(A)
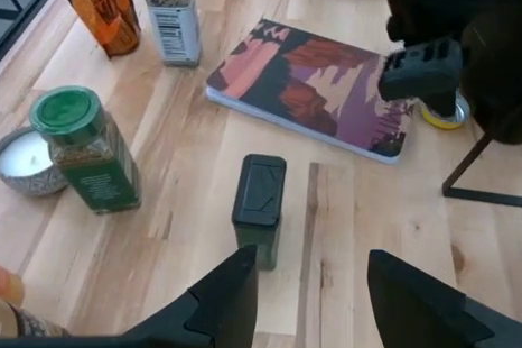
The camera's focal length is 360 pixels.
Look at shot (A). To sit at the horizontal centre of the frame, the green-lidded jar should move right.
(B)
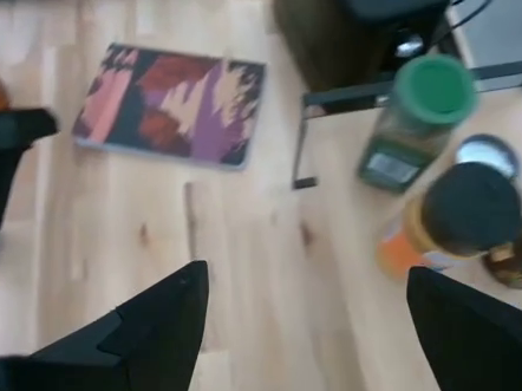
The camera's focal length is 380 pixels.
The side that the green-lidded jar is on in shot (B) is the right.
